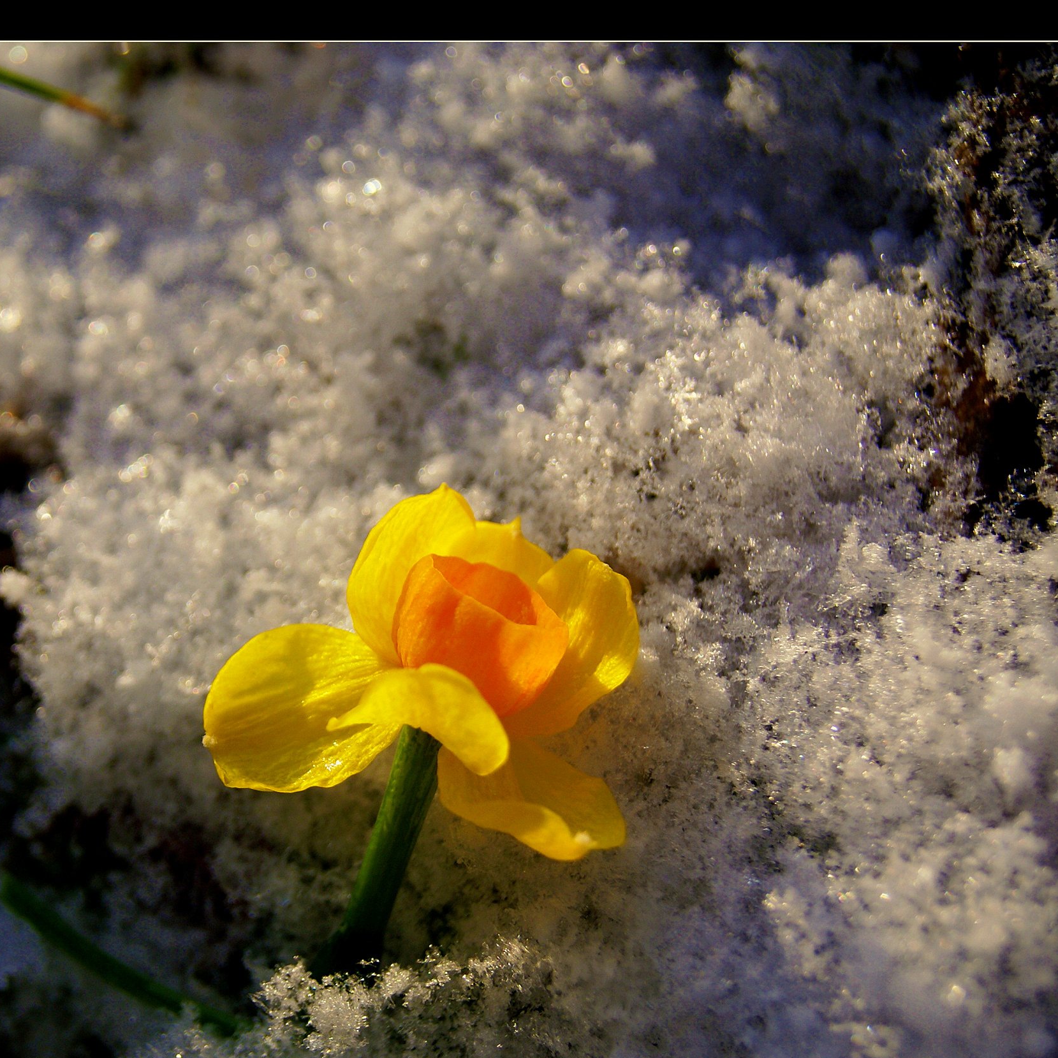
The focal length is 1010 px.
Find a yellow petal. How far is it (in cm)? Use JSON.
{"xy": [293, 710], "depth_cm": 8.4}
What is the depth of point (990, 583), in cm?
8.9
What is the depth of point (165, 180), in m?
0.126
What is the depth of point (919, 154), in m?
0.105
